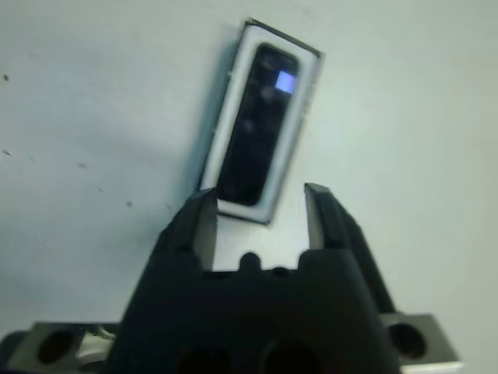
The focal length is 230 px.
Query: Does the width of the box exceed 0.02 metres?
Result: yes
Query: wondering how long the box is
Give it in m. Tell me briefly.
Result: Approximately 0.103 metres.
